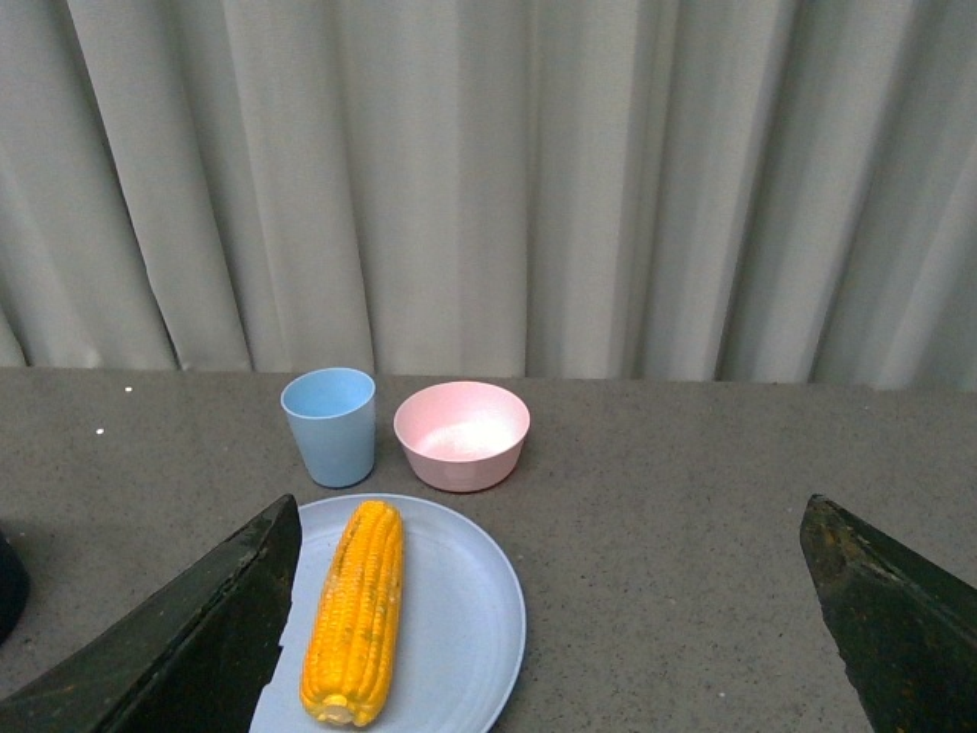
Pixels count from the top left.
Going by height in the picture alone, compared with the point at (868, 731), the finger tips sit higher.
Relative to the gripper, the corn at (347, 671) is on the left.
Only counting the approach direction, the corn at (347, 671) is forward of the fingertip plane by 0.124 m.
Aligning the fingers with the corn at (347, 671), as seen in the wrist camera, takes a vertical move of 0.230 m down.
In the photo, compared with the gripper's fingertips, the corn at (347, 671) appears lower.
